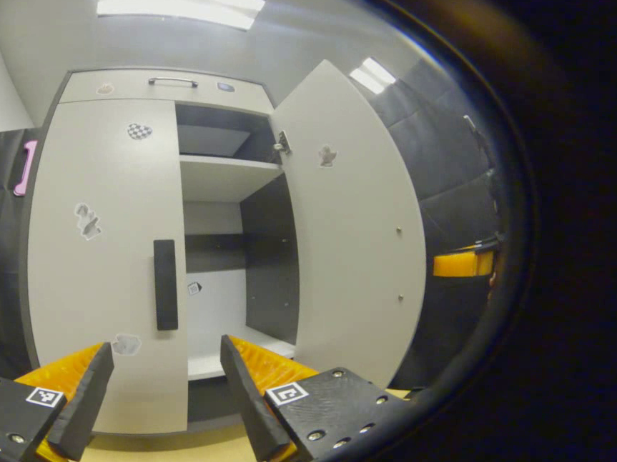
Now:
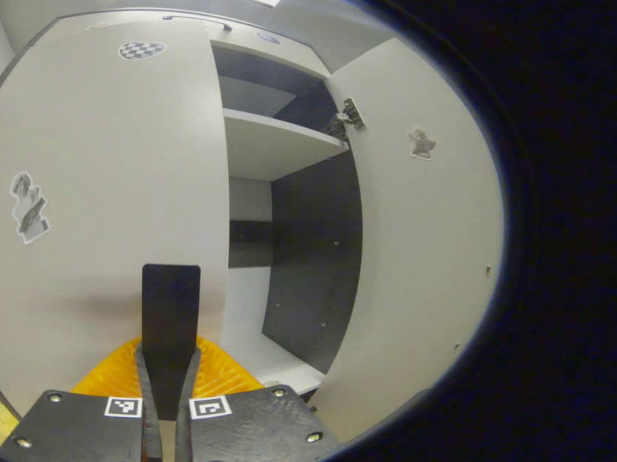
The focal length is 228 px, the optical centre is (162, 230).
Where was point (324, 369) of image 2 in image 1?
[293, 342]
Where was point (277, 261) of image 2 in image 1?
[249, 264]
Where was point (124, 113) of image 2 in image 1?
[127, 169]
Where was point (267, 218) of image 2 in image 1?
[238, 230]
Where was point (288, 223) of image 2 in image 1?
[253, 233]
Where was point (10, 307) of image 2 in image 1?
[63, 281]
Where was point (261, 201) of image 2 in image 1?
[233, 218]
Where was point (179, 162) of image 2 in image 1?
[159, 196]
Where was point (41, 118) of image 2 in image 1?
[78, 170]
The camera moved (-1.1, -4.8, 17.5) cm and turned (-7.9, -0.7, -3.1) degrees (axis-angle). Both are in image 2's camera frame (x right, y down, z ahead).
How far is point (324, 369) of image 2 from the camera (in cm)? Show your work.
Match in image 1: (293, 342)
Lens distortion: too large to triangulate
Estimated depth ≈ 28.0 cm
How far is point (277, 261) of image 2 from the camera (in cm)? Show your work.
Match in image 1: (249, 264)
Lens distortion: too large to triangulate
Estimated depth ≈ 53.8 cm
